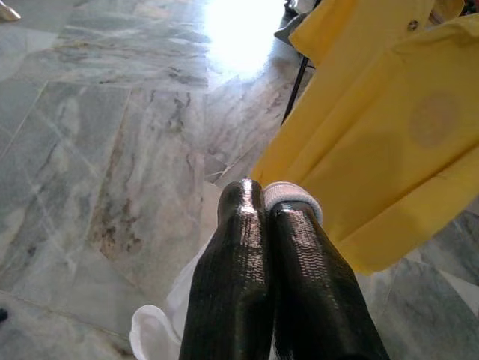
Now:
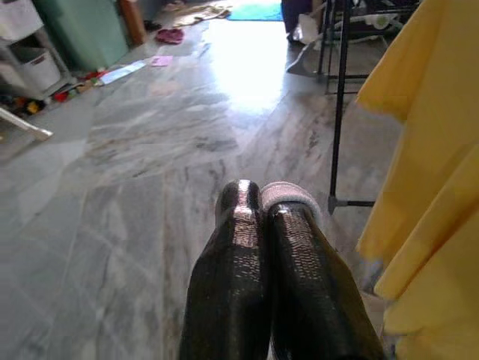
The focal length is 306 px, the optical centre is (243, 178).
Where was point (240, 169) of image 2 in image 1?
[204, 105]
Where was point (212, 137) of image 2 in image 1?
[186, 71]
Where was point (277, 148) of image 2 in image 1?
[242, 98]
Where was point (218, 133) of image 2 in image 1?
[193, 69]
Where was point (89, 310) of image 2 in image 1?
[25, 183]
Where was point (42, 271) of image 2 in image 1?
out of view
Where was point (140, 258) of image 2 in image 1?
[87, 153]
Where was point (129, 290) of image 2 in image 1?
[69, 177]
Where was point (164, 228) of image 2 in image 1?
[117, 134]
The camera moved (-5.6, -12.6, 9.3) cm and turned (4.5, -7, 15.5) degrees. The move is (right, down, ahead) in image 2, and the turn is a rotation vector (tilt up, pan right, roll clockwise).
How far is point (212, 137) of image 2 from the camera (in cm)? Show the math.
Match in image 1: (186, 71)
Lens distortion: small
Corrected for the turn = (186, 71) rotated by (-4.5, 7, -15.5) degrees = (202, 112)
Disparity in y = 112 - 137 = -25 px
Pixels from centre = 112 - 178 = -66 px
Depth = (focal length × move down - pixels from centre × move ahead) / disparity = (306 × (-12.6) - (-66) × 9.3) / (-25) = (-3855.6 - (-613.8)) / (-25) = -3241.8 / (-25) = 129.7 cm
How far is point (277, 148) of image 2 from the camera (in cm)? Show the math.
Match in image 1: (242, 98)
Lens distortion: small
Corrected for the turn = (242, 98) rotated by (-4.5, 7, -15.5) degrees = (261, 121)
Disparity in y = 121 - 148 = -27 px
Pixels from centre = 121 - 178 = -57 px
Depth = (focal length × move down - pixels from centre × move ahead) / disparity = (306 × (-12.6) - (-57) × 9.3) / (-27) = (-3855.6 - (-530.1)) / (-27) = -3325.5 / (-27) = 123.2 cm
